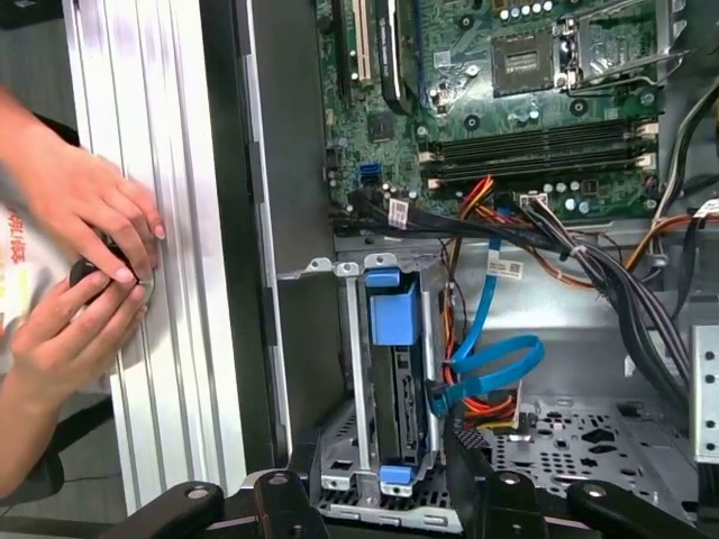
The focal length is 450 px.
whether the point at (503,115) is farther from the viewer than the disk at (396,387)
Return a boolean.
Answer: True
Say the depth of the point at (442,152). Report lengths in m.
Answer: 0.342 m.
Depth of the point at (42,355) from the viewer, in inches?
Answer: 16.1 in.
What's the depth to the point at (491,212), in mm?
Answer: 298 mm.
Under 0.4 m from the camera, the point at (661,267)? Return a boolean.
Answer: True
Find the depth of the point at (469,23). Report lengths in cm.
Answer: 33.4 cm.
